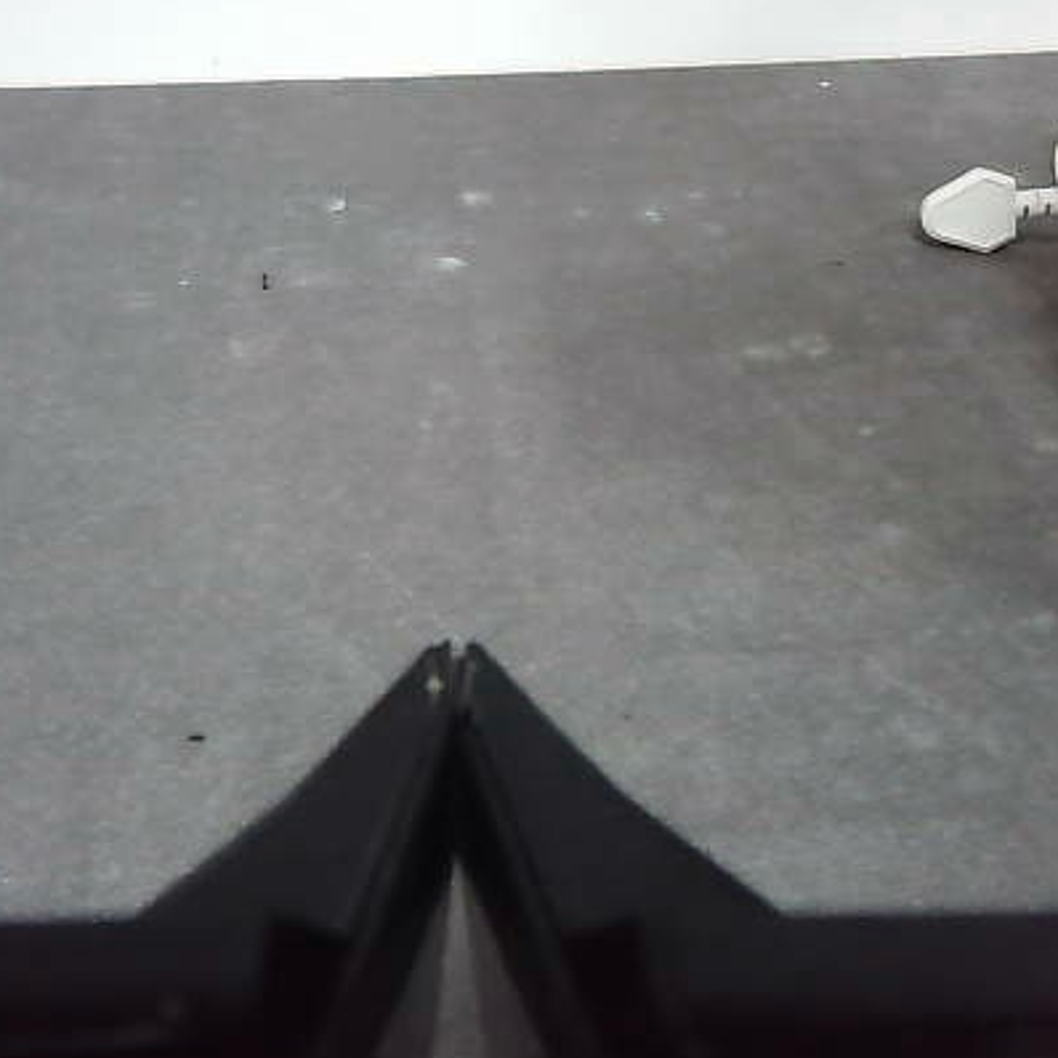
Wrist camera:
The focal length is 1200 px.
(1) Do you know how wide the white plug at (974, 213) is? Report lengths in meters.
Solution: 0.036 meters
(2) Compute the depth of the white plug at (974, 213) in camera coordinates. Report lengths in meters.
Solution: 0.497 meters
